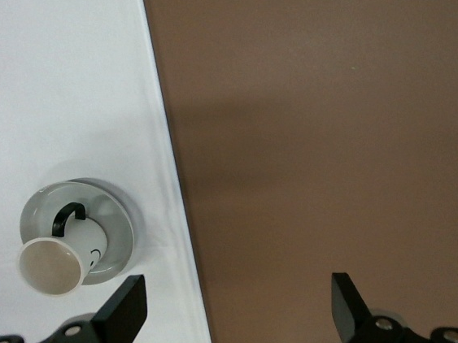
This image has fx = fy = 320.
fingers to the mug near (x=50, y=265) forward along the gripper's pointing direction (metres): 0.280
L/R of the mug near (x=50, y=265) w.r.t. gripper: left
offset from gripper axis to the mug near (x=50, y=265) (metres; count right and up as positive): [-0.291, -0.120]
